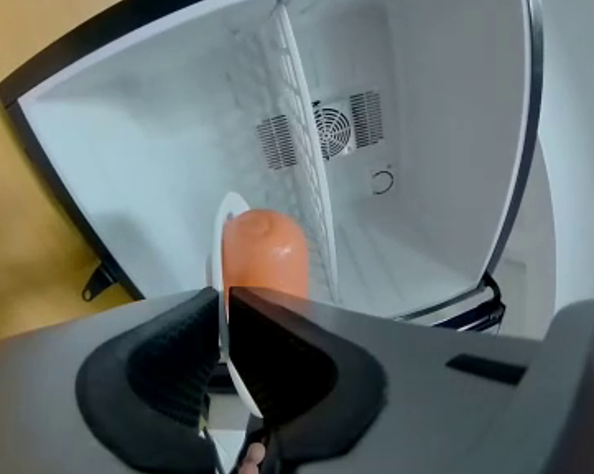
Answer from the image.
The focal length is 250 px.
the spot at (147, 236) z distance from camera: 26 centimeters
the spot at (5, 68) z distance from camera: 9 centimeters
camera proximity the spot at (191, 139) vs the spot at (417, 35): the spot at (417, 35)
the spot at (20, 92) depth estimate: 9 centimeters
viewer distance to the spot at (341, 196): 45 centimeters
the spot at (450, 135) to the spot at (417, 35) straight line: 13 centimeters
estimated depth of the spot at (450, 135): 29 centimeters
